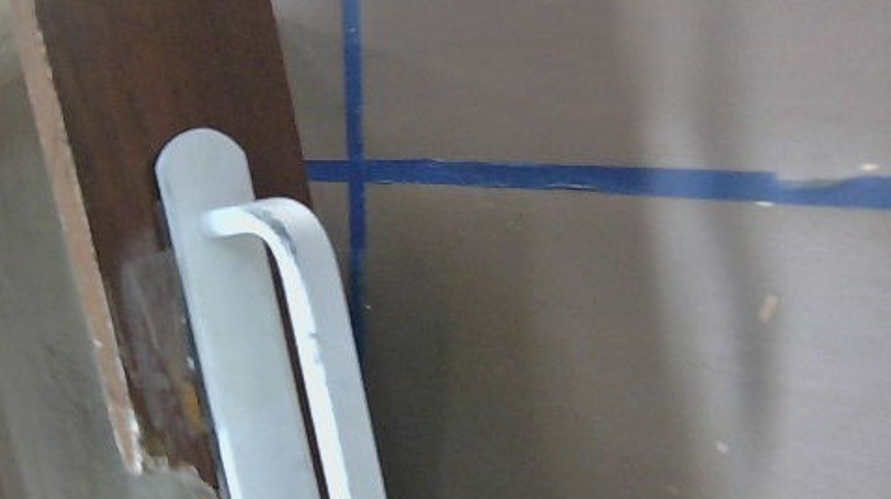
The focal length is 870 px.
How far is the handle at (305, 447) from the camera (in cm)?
22.6
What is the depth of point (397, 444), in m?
0.410
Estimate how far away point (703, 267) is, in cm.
29.6
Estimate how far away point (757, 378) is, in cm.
29.3
